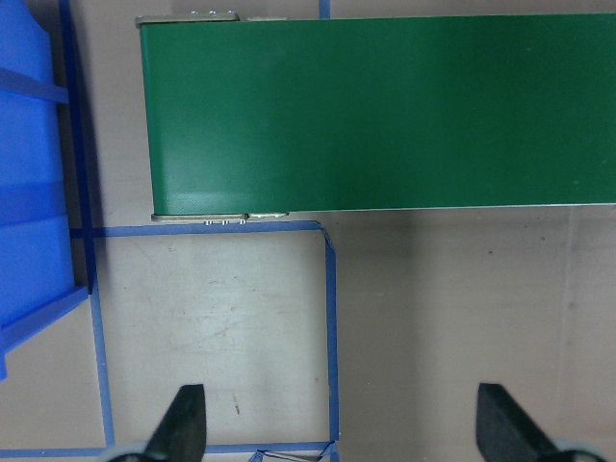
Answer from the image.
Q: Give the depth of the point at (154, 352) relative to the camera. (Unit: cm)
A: 46.2 centimeters
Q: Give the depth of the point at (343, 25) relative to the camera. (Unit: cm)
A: 34.8 centimeters
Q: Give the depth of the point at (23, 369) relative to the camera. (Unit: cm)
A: 46.3 centimeters
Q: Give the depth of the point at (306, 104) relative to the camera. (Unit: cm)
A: 35.8 centimeters
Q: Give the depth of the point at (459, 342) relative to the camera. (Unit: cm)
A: 46.2 centimeters
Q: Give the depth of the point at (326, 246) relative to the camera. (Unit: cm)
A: 44.5 centimeters
